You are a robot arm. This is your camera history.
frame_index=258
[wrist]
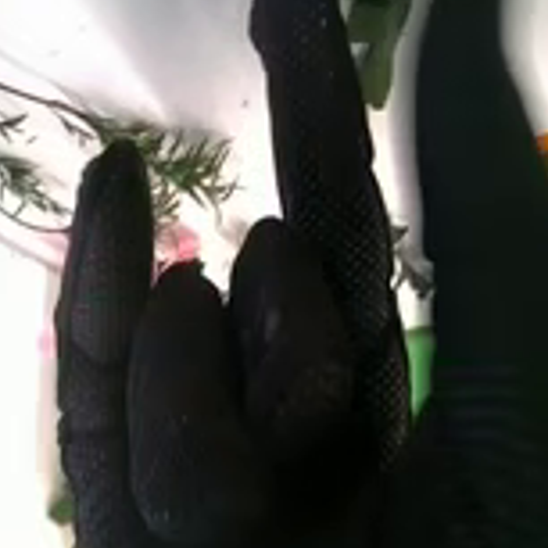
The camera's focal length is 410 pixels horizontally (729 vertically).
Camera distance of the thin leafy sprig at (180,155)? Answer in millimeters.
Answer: roughly 169 millimetres
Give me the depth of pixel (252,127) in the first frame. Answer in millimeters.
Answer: roughly 159 millimetres
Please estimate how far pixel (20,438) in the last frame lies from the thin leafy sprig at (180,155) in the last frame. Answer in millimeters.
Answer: roughly 3069 millimetres
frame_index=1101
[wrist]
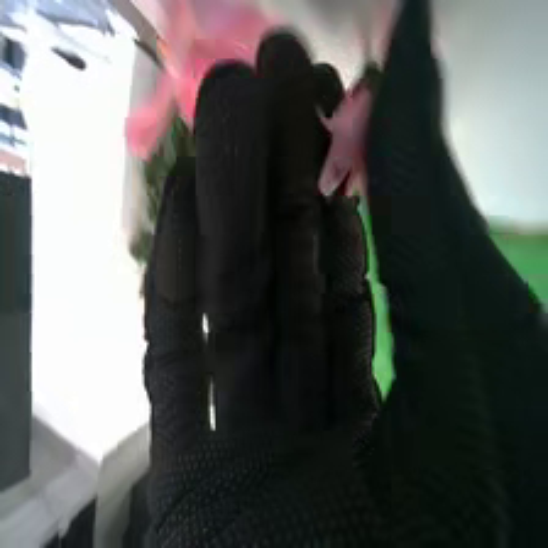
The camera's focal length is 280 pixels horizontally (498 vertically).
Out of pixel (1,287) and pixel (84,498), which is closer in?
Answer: pixel (1,287)
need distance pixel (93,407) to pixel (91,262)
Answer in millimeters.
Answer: roughly 873 millimetres
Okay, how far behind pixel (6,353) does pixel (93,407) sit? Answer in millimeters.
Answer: roughly 2301 millimetres
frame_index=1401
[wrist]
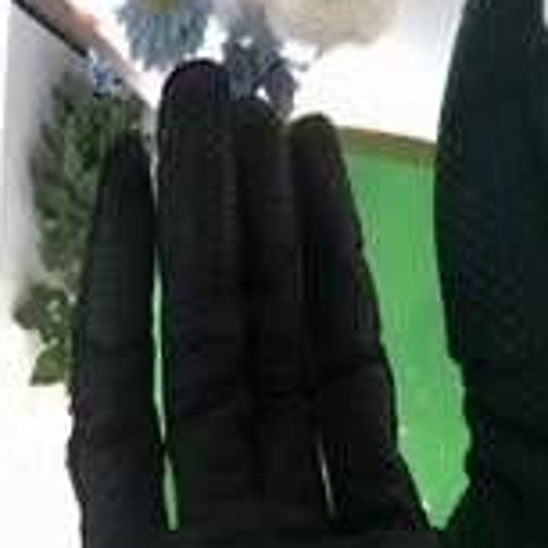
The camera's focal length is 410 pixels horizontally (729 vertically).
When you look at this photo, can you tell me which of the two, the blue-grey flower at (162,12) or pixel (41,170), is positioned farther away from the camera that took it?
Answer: pixel (41,170)
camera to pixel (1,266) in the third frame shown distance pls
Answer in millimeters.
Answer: roughly 2528 millimetres
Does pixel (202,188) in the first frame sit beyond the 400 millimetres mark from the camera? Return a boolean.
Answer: false
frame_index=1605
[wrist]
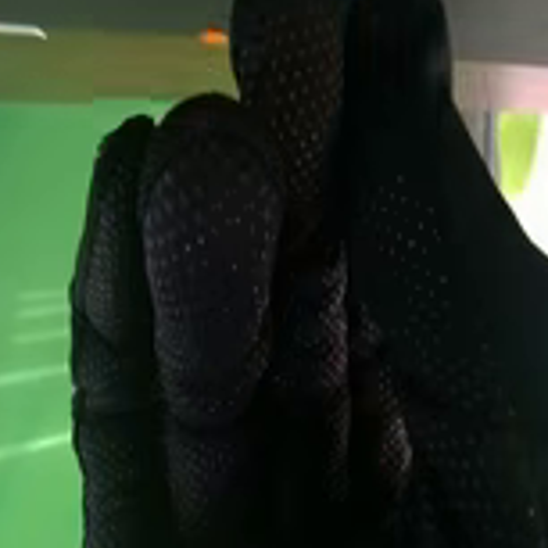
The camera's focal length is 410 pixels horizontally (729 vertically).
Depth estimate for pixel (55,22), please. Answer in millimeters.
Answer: roughly 186 millimetres
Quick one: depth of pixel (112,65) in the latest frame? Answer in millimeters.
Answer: roughly 242 millimetres
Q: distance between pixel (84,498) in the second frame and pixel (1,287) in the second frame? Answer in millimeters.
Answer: roughly 2926 millimetres
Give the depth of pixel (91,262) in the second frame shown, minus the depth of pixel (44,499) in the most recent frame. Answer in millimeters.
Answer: 1535 millimetres
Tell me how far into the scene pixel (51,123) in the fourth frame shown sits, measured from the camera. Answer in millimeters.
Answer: roughly 1014 millimetres
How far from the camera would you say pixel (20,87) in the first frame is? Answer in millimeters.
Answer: roughly 144 millimetres
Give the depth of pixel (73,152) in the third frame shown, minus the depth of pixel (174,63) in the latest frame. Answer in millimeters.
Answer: 2376 millimetres
